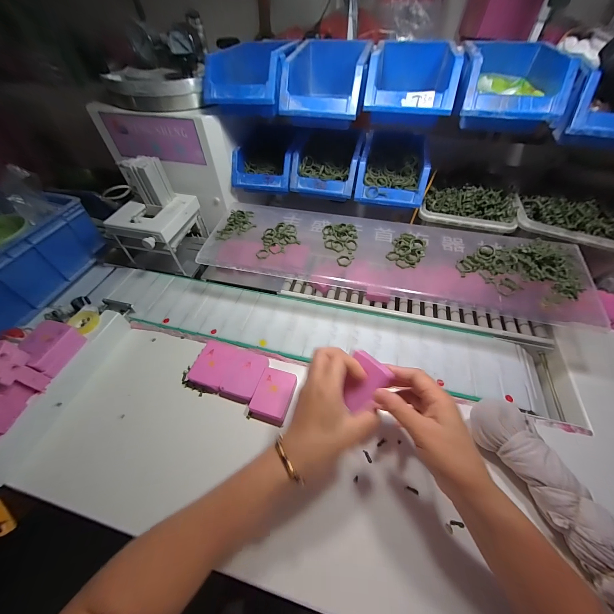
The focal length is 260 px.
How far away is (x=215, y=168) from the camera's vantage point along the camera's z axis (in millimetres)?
514

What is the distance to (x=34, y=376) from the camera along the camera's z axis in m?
0.35

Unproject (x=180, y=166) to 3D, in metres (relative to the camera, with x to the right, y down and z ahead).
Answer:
(-0.248, -0.276, 0.516)

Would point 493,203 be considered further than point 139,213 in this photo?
No

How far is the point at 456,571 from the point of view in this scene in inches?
10.94

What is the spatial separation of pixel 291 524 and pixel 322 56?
742mm

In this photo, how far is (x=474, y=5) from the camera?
0.52 meters

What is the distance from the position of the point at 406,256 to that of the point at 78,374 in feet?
1.78

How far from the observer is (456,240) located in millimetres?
456

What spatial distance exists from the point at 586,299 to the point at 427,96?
1.185ft

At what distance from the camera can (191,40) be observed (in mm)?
443

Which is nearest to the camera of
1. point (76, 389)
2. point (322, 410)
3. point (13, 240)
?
point (322, 410)

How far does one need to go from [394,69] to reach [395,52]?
0.02 meters

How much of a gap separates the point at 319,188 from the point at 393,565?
55.9 centimetres

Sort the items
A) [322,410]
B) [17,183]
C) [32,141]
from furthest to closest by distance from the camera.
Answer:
[32,141], [17,183], [322,410]

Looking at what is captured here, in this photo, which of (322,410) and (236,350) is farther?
(236,350)

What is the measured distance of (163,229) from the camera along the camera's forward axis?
476 millimetres

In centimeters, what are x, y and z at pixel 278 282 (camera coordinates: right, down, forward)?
(-6.0, -5.0, 54.4)

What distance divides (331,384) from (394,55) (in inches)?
21.77

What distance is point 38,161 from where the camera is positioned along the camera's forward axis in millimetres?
869

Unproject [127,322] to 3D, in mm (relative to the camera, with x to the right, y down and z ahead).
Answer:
(-319, 27, 468)

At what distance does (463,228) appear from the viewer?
47.8 centimetres

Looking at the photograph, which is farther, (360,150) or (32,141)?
(32,141)
